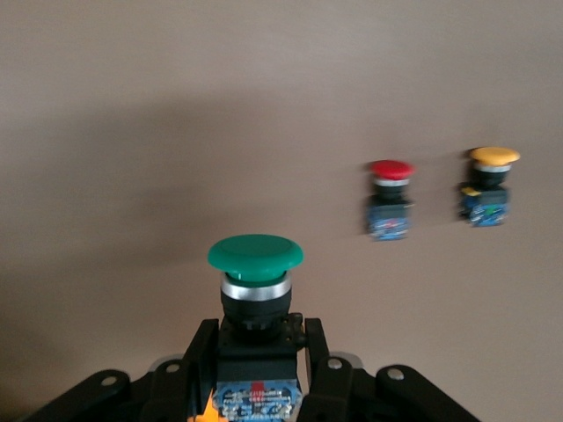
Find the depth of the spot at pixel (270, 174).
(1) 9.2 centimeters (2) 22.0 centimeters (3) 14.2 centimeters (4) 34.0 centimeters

4

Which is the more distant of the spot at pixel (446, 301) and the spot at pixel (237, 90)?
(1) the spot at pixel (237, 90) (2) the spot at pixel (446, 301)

2

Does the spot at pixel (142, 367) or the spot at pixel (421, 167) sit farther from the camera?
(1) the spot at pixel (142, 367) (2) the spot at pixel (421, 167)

1

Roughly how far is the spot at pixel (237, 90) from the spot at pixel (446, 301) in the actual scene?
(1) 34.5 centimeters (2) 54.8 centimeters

1

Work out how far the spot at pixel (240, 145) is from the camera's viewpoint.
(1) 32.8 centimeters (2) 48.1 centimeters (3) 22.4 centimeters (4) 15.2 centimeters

1

